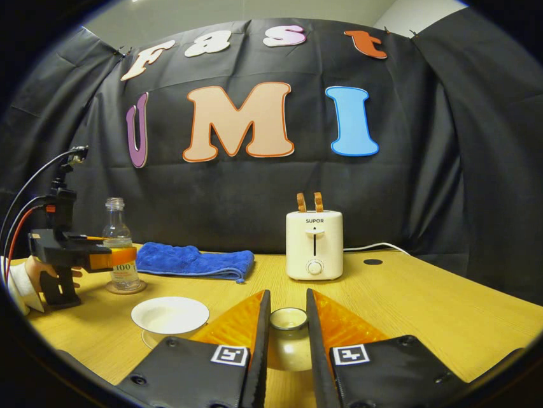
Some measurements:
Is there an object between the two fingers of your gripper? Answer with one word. Yes
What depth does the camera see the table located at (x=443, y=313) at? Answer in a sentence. The camera sees the table located at (x=443, y=313) at a depth of 18 centimetres.
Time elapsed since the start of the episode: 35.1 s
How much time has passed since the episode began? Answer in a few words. 35.1 seconds
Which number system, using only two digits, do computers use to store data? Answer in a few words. The binary system
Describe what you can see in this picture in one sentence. A gripper with orange fingers reaches over a wooden table with a white toaster, a blue cloth, a white dish and a bottle, in front of a black curtain with colourful letters on it.
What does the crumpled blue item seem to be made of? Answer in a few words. Soft fabric
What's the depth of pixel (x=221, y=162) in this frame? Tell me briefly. Measured from the camera, pixel (x=221, y=162) is 67 centimetres away.
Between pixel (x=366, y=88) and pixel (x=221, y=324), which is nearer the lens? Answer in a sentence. Between pixel (x=221, y=324) and pixel (x=366, y=88), the lens is nearest to pixel (x=221, y=324).
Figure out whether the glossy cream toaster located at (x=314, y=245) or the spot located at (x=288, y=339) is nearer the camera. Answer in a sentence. In the comparison between the spot located at (x=288, y=339) and the glossy cream toaster located at (x=314, y=245), the closer to the camera is the spot located at (x=288, y=339).
